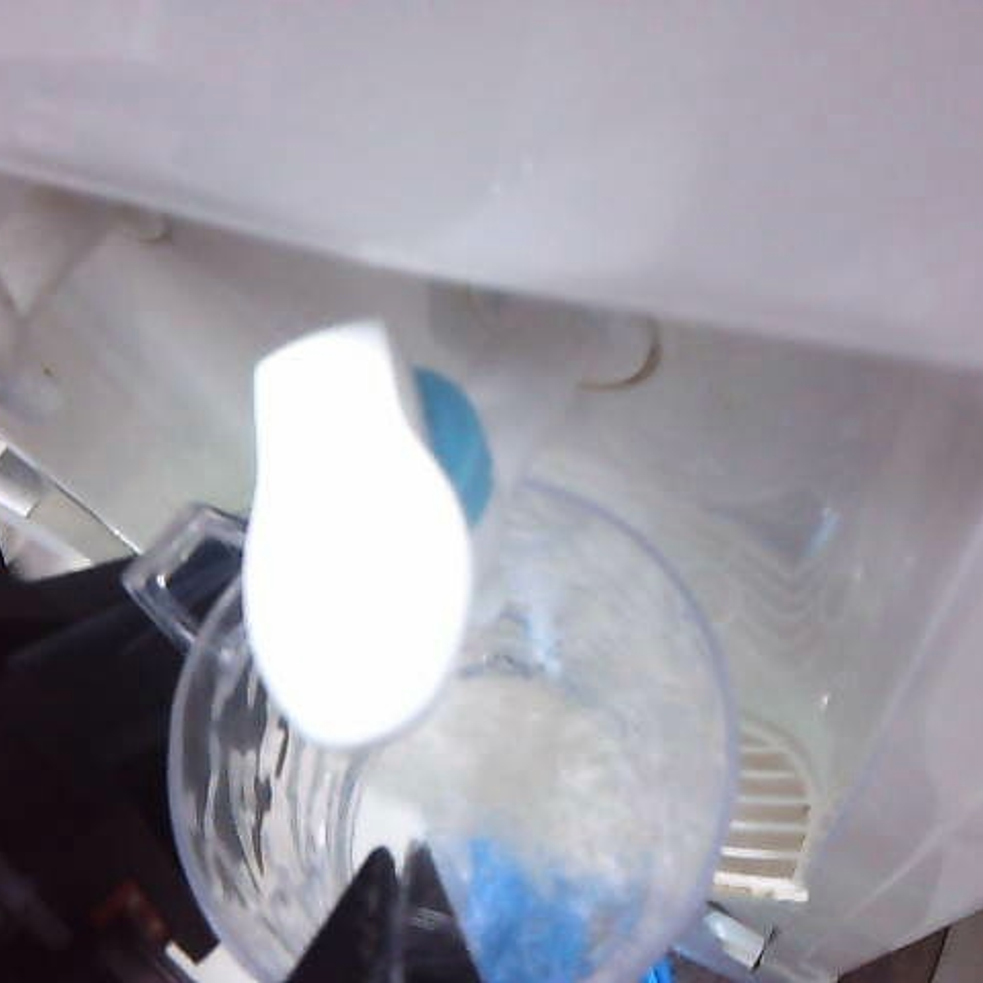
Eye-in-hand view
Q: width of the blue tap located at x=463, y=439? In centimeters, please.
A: About 2.0 centimeters
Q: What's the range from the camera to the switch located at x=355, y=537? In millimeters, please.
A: About 79 millimeters
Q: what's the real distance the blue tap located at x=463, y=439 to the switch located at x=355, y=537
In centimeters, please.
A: About 3.5 centimeters
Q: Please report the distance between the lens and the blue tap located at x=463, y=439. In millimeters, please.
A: About 111 millimeters
